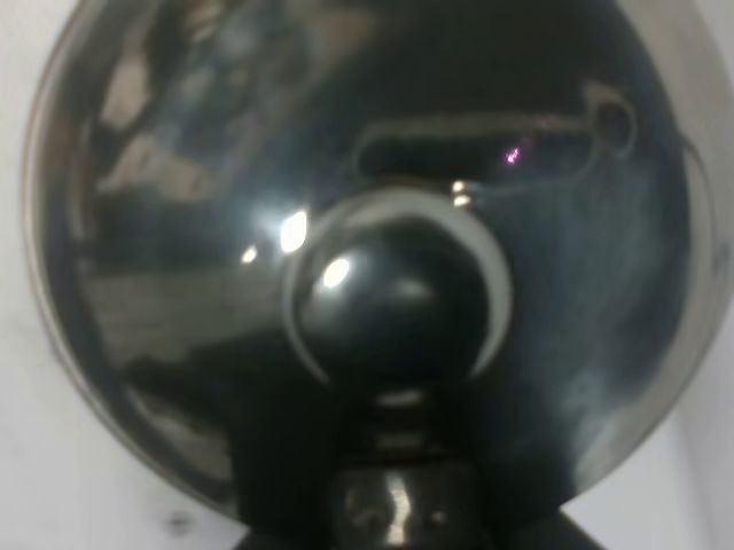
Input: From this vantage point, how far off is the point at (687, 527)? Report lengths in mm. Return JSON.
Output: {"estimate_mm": 531}
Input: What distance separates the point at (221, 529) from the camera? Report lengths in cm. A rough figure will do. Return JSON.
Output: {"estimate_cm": 29}
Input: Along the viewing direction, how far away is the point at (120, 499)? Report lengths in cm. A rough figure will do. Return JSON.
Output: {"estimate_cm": 26}
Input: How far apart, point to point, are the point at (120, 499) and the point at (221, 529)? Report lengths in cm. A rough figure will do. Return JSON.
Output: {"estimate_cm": 5}
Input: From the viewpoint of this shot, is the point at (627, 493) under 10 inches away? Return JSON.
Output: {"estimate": false}
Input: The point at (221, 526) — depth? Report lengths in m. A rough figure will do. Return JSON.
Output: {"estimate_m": 0.29}
